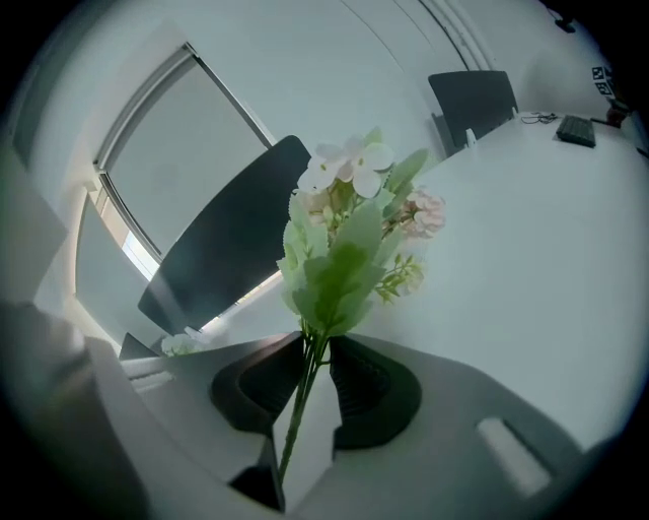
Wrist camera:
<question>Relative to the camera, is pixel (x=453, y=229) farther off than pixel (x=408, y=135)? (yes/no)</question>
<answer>no</answer>
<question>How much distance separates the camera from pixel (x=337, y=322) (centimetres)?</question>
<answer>From the viewpoint of this photo, pixel (x=337, y=322) is 9 cm away.</answer>
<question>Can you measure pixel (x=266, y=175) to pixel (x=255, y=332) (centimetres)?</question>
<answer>Between pixel (x=266, y=175) and pixel (x=255, y=332), the distance is 33 cm.</answer>
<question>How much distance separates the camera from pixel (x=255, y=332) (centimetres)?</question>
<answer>From the viewpoint of this photo, pixel (x=255, y=332) is 28 cm away.</answer>
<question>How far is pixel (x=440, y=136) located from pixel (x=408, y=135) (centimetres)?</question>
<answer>The 3D distance between pixel (x=440, y=136) and pixel (x=408, y=135) comes to 17 cm.</answer>
